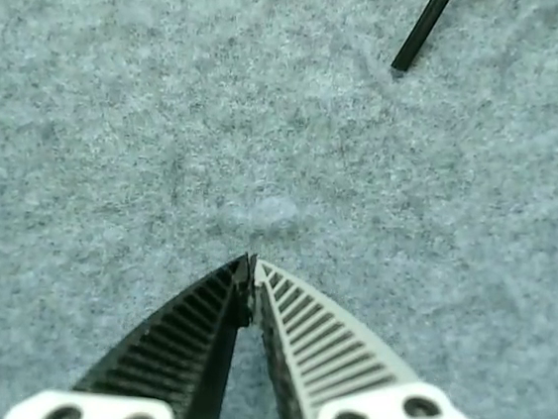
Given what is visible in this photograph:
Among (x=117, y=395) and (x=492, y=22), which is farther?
(x=492, y=22)

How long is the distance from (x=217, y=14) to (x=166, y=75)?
2.6 centimetres

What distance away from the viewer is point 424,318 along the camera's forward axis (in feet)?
0.442

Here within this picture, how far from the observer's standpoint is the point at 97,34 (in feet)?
0.463

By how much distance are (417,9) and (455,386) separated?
11.6cm

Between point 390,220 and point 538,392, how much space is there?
66mm

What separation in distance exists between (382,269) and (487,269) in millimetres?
31

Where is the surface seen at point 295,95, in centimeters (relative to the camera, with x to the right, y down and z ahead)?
(0.5, -3.6, 13.9)

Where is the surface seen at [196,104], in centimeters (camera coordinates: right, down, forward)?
(-2.6, -3.3, 13.9)

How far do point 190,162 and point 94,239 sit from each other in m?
0.037

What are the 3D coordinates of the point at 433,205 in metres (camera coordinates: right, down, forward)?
(0.047, -0.001, 0.137)

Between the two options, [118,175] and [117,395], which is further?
[118,175]

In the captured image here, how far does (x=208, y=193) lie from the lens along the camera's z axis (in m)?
0.137

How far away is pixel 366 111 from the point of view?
0.456 ft

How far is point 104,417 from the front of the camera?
0.072 m

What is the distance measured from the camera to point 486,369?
0.439ft

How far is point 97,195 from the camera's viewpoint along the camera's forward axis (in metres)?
0.137

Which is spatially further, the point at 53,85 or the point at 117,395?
the point at 53,85

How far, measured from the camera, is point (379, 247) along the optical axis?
0.447 ft

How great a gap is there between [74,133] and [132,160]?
2.0 cm

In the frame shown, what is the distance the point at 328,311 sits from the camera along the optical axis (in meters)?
0.104
